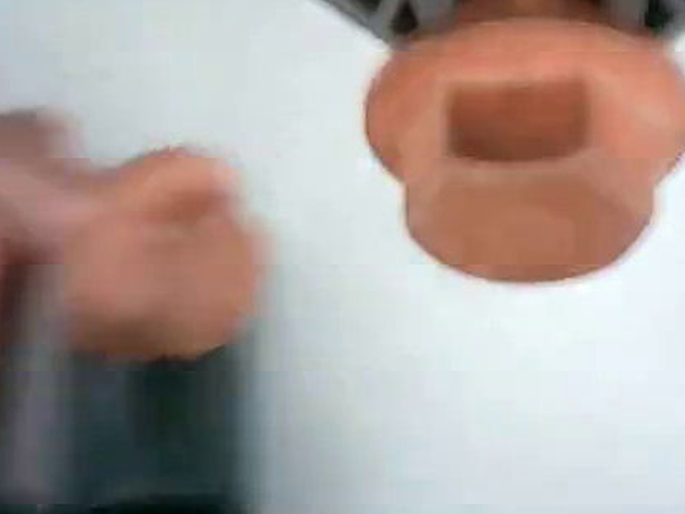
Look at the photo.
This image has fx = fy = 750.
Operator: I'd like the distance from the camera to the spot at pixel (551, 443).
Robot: 22.9 cm.
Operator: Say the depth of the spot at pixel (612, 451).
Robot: 23.1 cm.
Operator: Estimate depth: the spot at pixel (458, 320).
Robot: 21.2 cm.
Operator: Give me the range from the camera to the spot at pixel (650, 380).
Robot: 22.3 cm.
